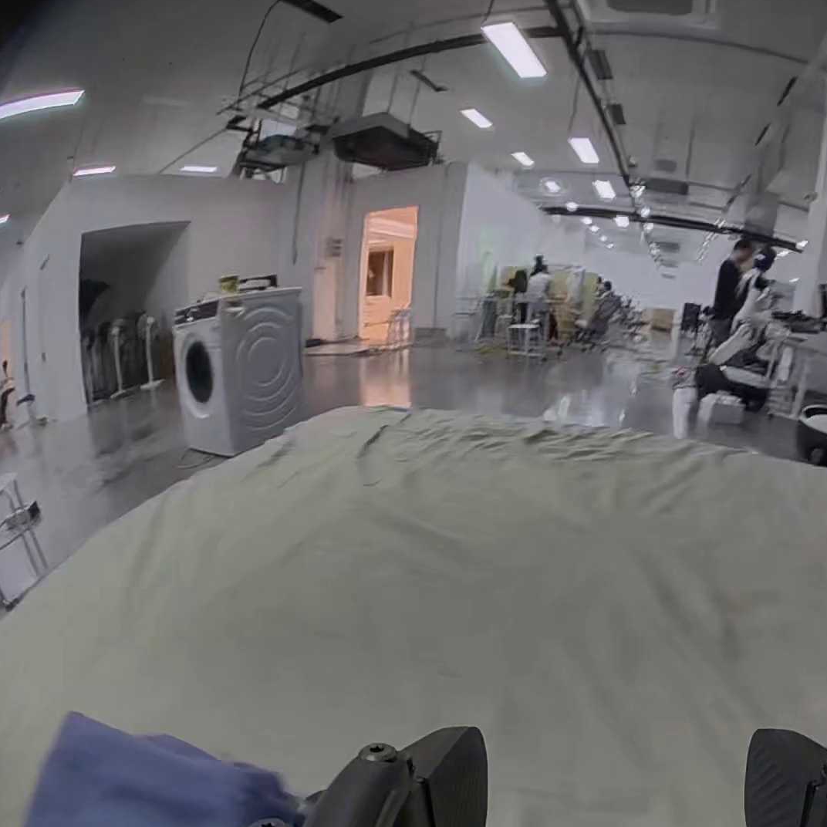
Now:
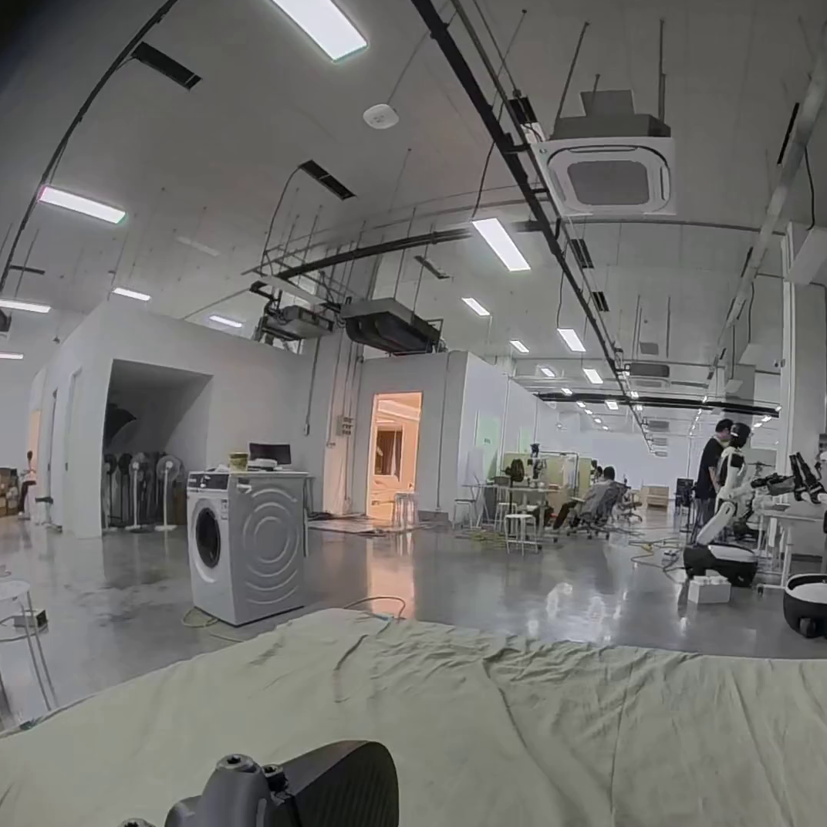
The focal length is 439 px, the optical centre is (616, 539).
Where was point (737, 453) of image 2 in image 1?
[762, 276]
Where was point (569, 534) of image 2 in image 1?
[573, 348]
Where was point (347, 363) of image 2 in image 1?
[335, 184]
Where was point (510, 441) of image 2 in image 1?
[512, 254]
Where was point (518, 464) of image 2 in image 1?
[521, 276]
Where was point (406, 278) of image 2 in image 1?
[401, 91]
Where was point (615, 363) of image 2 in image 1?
[629, 178]
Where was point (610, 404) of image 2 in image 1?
[620, 221]
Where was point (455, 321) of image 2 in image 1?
[454, 132]
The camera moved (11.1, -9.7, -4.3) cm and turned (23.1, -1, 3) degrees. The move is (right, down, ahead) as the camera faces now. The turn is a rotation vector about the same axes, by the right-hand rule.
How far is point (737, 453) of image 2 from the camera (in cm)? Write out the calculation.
In image 1: (762, 276)
Lens distortion: too large to triangulate
Depth: about 396.4 cm
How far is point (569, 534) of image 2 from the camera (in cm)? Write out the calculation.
In image 1: (573, 348)
Lens distortion: too large to triangulate
Depth: about 673.3 cm
